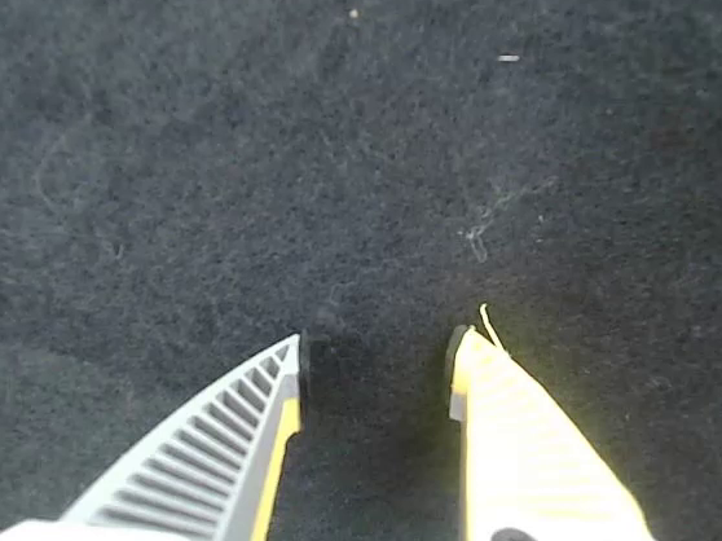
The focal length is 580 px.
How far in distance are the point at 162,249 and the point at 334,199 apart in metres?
0.04

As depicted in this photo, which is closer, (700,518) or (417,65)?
(417,65)

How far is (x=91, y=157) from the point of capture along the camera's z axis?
124 mm

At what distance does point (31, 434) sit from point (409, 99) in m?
0.12

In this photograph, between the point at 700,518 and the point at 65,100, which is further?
the point at 700,518

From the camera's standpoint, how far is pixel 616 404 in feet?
0.46

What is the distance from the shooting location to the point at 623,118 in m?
0.12

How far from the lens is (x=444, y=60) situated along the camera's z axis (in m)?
0.12

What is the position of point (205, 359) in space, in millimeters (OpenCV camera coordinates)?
(-37, 21, 138)

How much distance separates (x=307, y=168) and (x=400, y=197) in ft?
0.07

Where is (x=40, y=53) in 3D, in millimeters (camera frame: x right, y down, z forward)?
(-64, -43, 117)

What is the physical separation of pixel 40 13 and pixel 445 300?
10.2cm

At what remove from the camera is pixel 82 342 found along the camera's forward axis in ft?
0.45

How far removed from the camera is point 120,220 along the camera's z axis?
128mm

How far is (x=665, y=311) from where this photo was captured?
13.2cm

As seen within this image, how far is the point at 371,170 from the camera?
12.4 centimetres

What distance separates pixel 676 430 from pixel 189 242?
123mm

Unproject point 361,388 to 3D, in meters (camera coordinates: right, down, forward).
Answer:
(0.000, 0.029, 0.141)

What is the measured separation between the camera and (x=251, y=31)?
4.53 inches

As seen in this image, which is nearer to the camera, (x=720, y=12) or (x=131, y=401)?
(x=720, y=12)

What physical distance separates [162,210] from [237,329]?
32 mm
